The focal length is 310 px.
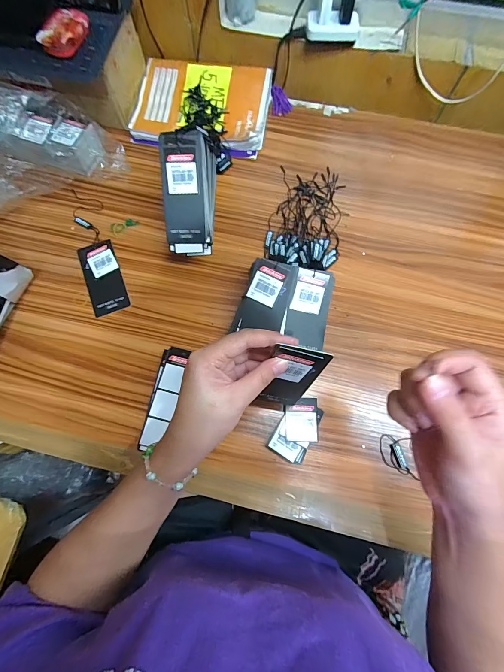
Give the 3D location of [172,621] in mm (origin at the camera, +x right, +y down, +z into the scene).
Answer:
(-54, 195, 214)

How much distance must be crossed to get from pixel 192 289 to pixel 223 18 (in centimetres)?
40.7

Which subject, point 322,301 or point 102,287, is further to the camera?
point 102,287

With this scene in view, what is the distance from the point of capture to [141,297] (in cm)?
42.9

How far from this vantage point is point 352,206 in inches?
18.09

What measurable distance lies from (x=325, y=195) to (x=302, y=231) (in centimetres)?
7.3

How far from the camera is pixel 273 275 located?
1.220ft

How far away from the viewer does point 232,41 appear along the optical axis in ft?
1.584

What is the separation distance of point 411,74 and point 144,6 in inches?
15.83

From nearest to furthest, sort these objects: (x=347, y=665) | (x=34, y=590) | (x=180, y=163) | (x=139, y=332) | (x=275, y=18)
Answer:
(x=347, y=665) < (x=34, y=590) < (x=180, y=163) < (x=139, y=332) < (x=275, y=18)

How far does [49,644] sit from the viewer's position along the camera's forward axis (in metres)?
0.219

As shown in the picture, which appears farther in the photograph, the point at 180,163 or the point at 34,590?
the point at 180,163

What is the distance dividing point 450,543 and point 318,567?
0.168 m

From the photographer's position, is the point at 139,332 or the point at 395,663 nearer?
the point at 395,663

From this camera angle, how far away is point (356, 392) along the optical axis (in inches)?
15.41

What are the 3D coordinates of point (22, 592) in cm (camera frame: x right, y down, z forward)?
(-19.8, 22.1, 27.0)

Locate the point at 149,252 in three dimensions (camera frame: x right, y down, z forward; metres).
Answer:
(-0.146, -0.118, 0.445)

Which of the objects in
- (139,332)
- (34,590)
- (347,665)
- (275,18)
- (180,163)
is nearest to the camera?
(347,665)

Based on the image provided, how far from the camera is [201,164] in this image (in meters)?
0.368

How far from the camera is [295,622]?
0.231 m

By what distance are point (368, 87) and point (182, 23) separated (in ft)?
0.985

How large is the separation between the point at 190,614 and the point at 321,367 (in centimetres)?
20.5

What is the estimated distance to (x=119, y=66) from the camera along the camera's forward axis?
442 millimetres
